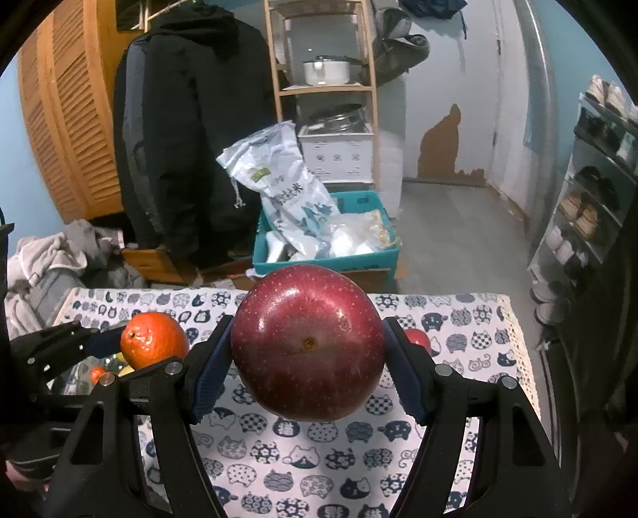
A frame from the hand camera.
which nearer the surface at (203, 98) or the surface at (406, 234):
surface at (203, 98)
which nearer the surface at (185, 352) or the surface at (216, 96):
surface at (185, 352)
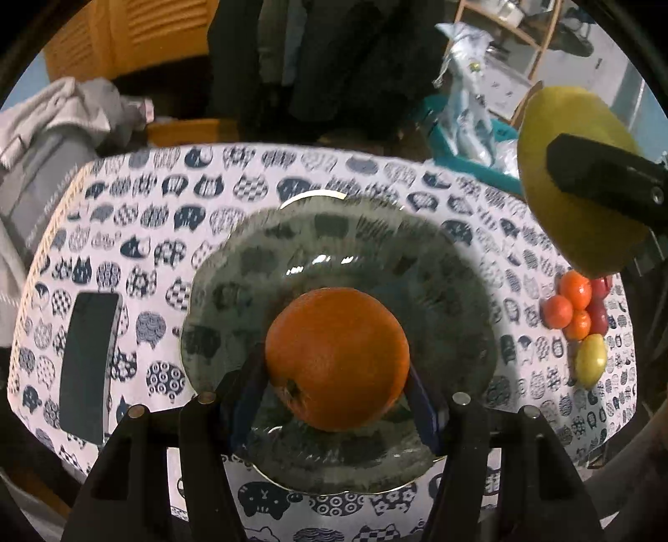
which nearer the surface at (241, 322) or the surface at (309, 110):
surface at (241, 322)
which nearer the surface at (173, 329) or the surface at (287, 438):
surface at (287, 438)
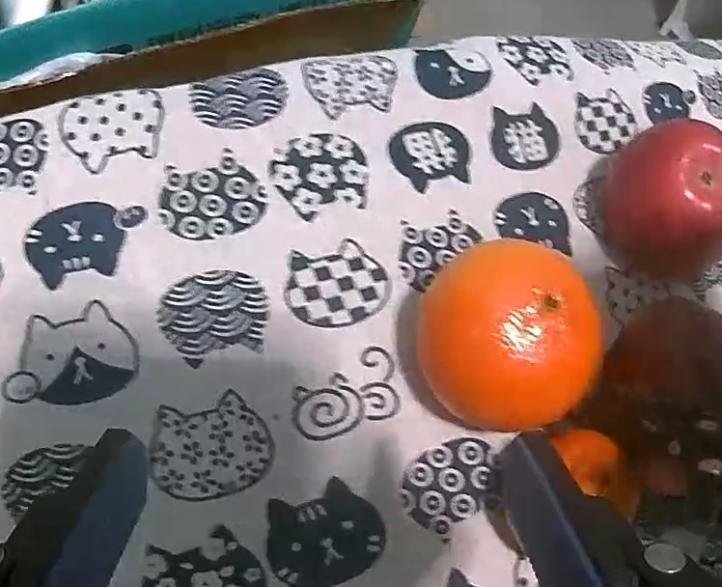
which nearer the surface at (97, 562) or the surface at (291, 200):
surface at (97, 562)
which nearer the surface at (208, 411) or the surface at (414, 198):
surface at (208, 411)
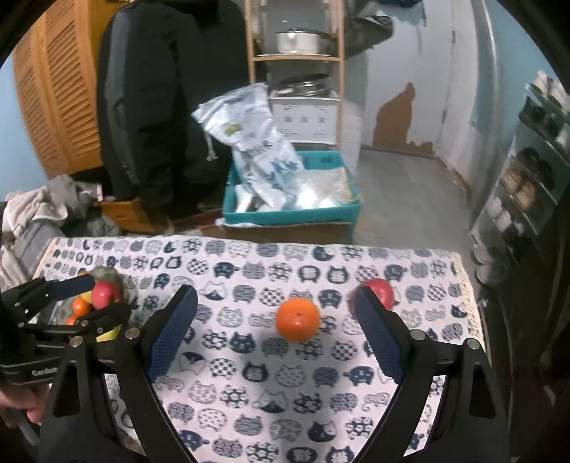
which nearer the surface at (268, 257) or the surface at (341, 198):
surface at (268, 257)
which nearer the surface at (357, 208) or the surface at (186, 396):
surface at (186, 396)
